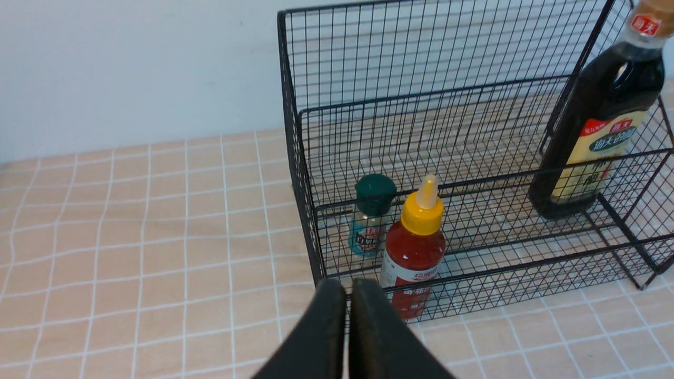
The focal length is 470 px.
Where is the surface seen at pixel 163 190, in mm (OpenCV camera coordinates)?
(-220, -7, 597)

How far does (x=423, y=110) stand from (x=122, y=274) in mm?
453

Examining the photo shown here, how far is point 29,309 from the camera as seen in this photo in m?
0.492

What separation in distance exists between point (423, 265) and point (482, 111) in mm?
404

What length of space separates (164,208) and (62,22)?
0.748 ft

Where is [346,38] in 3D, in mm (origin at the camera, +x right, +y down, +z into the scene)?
(9, -198, 601)

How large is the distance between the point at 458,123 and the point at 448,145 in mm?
52

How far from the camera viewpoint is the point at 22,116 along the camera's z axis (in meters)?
0.578

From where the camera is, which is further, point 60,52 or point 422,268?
point 60,52

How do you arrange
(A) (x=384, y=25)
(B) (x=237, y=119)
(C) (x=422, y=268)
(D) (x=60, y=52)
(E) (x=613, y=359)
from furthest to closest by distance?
(B) (x=237, y=119) → (A) (x=384, y=25) → (D) (x=60, y=52) → (E) (x=613, y=359) → (C) (x=422, y=268)

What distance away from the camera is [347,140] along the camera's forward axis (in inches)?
25.95

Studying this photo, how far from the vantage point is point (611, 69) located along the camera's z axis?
40.0 cm

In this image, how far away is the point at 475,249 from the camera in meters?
0.546

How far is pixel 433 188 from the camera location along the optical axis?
35.0 centimetres

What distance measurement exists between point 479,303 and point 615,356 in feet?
0.450

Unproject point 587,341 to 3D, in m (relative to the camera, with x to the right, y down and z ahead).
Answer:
(0.250, 0.147, 0.482)

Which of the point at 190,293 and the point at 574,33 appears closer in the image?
the point at 190,293

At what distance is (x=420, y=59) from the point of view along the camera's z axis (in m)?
0.645

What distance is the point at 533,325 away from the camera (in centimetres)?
49.2

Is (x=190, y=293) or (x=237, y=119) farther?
(x=237, y=119)

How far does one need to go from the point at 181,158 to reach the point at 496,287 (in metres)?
0.422

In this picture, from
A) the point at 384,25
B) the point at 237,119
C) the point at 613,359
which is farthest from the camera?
the point at 237,119

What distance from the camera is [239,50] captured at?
1.892ft
